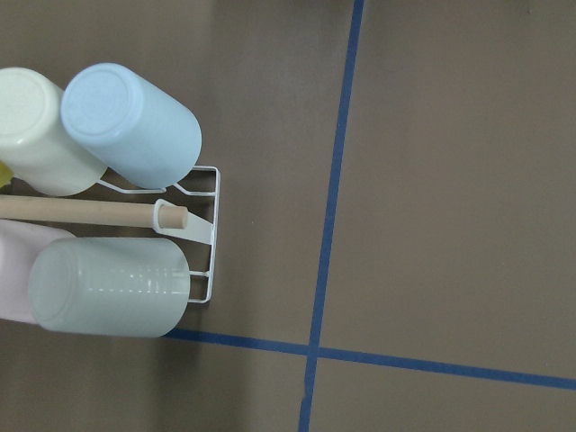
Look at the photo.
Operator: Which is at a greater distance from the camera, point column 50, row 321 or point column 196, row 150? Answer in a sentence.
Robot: Of point column 50, row 321 and point column 196, row 150, the one sitting further away is point column 196, row 150.
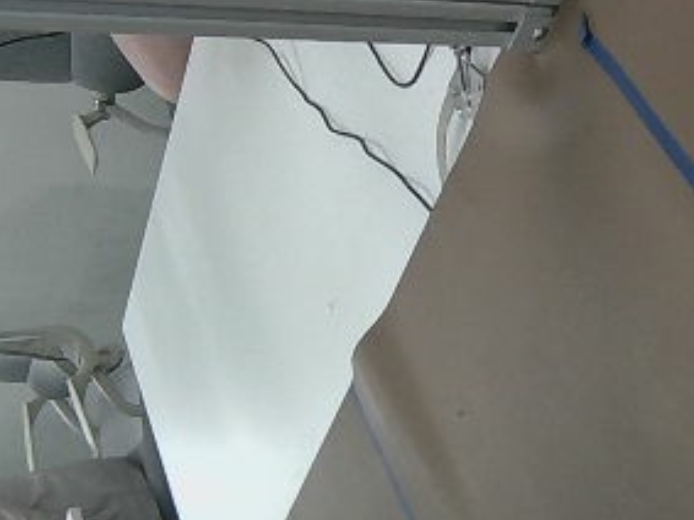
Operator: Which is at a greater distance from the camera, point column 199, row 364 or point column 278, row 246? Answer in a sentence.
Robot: Of point column 199, row 364 and point column 278, row 246, the one sitting further away is point column 199, row 364.
